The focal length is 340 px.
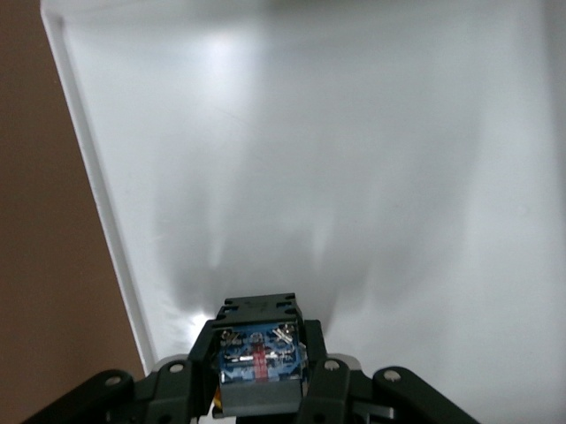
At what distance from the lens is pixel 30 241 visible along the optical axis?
0.982 feet

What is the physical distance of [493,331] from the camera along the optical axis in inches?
7.06

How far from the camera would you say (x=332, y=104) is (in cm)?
15.6

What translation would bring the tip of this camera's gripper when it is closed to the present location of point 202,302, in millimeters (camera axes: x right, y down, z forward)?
(-30, -15, 6)

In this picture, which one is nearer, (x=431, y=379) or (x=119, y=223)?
(x=119, y=223)

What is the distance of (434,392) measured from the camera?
10.0 cm

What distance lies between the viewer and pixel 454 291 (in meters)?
0.174

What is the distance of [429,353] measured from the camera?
18.1cm

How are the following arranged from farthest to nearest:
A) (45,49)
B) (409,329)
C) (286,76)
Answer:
(45,49) > (409,329) > (286,76)

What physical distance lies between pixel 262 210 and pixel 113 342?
0.803ft

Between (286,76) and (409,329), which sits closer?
(286,76)

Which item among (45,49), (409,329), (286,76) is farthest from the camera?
(45,49)

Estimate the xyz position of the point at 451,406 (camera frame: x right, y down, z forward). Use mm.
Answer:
(46, 53, 93)

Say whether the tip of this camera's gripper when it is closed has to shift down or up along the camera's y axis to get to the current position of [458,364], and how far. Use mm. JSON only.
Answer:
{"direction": "down", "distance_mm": 22}

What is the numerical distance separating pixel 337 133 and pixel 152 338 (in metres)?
0.136

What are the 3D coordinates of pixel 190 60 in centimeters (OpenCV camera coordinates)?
(-4.2, -6.8, 15.0)

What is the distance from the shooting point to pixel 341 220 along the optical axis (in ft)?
0.542

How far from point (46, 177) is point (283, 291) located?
0.815 ft

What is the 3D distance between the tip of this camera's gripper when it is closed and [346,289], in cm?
4.7

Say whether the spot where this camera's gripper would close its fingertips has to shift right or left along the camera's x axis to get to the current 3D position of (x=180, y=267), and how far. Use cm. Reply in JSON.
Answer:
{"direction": "left", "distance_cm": 4.0}

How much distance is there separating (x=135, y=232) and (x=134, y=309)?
3.8 cm

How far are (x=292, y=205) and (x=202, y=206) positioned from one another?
0.140 ft

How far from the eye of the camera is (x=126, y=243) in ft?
0.531

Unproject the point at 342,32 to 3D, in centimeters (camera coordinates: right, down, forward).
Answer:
(2.5, -8.0, 15.0)

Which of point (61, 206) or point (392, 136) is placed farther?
point (61, 206)

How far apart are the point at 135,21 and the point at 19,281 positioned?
0.900 feet

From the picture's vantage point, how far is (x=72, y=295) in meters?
0.307
